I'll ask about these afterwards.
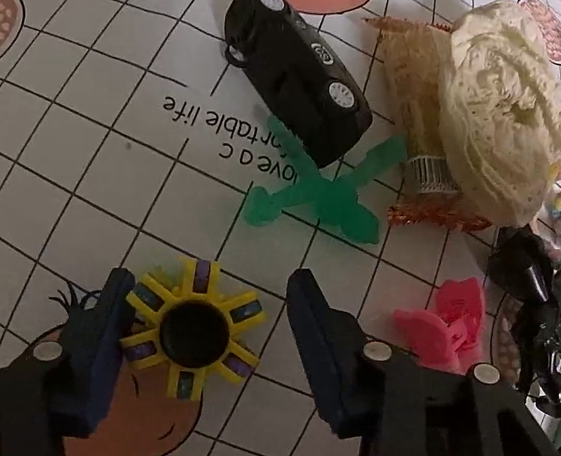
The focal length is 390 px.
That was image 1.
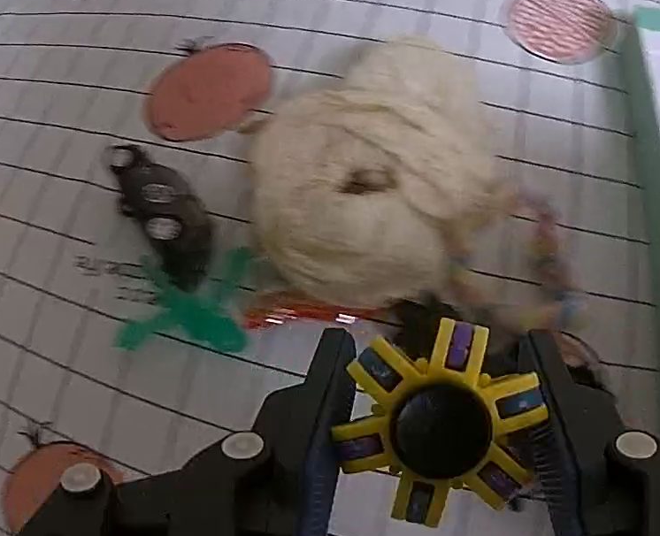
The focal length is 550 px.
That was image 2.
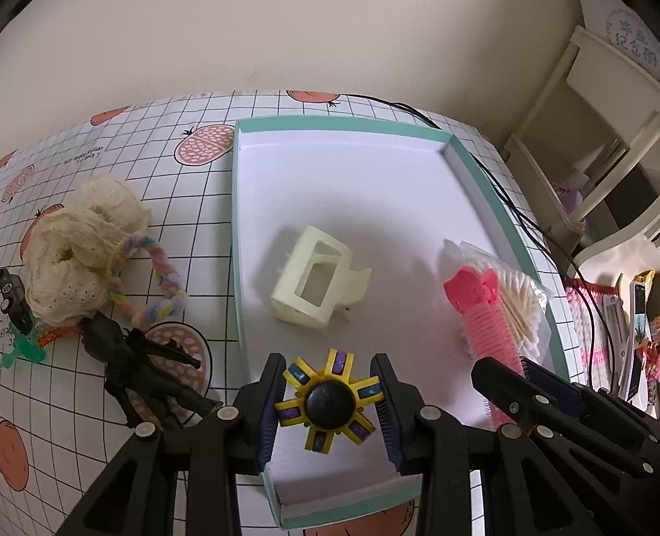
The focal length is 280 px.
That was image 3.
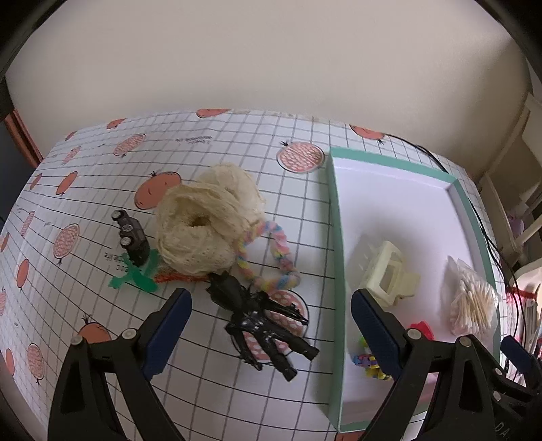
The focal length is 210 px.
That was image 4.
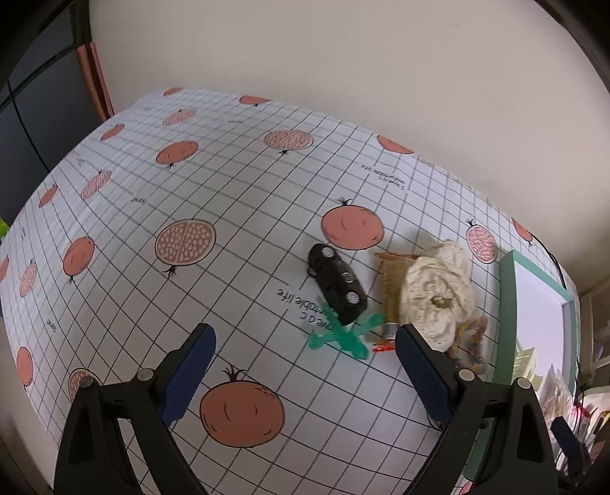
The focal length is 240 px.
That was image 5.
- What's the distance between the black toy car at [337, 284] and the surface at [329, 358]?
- Estimated: 6.4 centimeters.
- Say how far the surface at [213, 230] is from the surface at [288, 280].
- They're about 9.9 centimeters apart.
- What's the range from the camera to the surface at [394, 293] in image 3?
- About 18.8 centimeters from the camera.
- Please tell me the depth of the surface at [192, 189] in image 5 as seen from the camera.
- It's about 26.4 centimeters away.
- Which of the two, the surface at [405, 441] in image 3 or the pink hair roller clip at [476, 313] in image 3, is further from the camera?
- The farther one is the pink hair roller clip at [476, 313] in image 3.
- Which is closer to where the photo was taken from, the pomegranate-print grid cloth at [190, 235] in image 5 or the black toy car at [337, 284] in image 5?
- That would be the black toy car.
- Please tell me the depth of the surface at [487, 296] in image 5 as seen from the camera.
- 22.2 centimeters.
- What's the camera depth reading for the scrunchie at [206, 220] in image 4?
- Approximately 17.3 centimeters.
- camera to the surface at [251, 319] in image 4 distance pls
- That's 14.6 centimeters.
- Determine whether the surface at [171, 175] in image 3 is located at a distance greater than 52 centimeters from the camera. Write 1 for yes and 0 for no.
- 0
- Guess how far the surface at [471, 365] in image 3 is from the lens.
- I'd estimate 17.1 centimeters.
